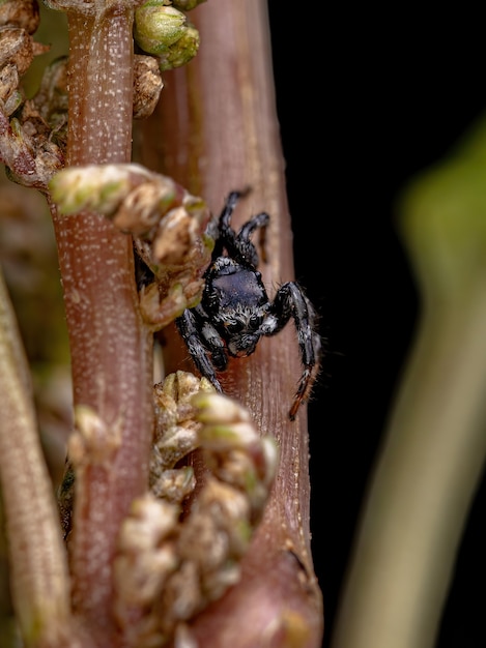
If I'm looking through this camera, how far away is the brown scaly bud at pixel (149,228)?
4.7 centimeters
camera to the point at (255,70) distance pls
6.8 centimeters
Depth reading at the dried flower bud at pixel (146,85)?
5.2 centimeters
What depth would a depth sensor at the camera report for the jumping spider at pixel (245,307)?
6.4 centimeters
